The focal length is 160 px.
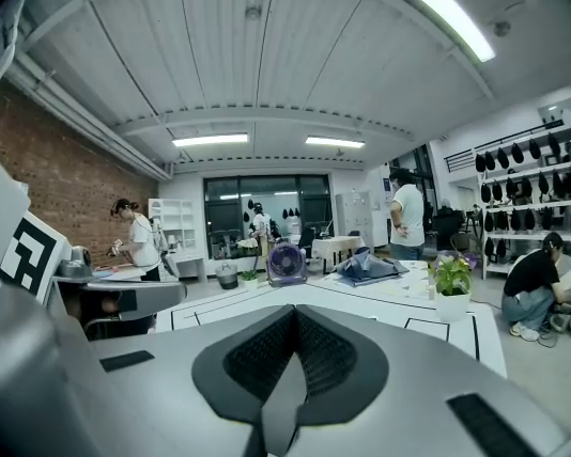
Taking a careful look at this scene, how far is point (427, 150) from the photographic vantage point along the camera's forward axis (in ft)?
14.967

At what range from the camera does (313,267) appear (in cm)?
358.7

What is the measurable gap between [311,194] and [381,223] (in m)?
2.102

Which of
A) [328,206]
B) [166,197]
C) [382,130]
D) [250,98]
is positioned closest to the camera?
[250,98]

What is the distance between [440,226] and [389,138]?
219.2 centimetres

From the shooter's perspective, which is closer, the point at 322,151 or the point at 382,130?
the point at 382,130

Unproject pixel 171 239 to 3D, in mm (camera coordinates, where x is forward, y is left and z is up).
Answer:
(3049, 2388, -240)

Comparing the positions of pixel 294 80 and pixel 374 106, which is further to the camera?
pixel 374 106

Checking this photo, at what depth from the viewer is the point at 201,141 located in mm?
2200

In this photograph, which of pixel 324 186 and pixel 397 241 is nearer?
pixel 397 241

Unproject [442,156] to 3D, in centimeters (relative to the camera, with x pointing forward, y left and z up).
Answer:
(438.9, -610.8, 284.9)

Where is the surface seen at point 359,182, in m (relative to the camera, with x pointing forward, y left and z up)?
(4.425, -2.209, 1.395)

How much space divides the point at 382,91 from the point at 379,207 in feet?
11.331

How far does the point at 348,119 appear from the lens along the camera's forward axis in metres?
2.398

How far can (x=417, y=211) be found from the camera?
4.363ft

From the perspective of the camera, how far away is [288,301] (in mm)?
516

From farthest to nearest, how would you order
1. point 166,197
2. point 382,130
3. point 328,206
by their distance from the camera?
1. point 328,206
2. point 166,197
3. point 382,130

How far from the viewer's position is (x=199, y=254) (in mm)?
3383

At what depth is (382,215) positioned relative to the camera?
4.013m

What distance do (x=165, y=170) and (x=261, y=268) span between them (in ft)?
10.854

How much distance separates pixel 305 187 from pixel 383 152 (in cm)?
235.4

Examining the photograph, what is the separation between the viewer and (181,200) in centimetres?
329.9

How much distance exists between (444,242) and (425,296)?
2.551m
